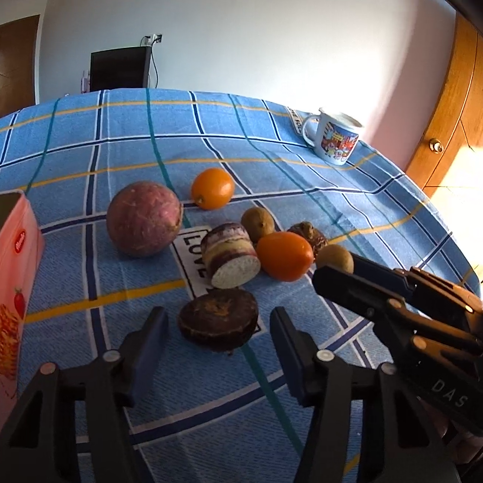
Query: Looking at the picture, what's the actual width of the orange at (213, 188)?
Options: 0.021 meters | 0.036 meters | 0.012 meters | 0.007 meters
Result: 0.036 meters
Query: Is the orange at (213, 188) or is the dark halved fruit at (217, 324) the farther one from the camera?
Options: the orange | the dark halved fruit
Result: the orange
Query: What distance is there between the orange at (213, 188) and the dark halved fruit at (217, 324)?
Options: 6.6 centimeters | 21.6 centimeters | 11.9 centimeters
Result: 11.9 centimeters
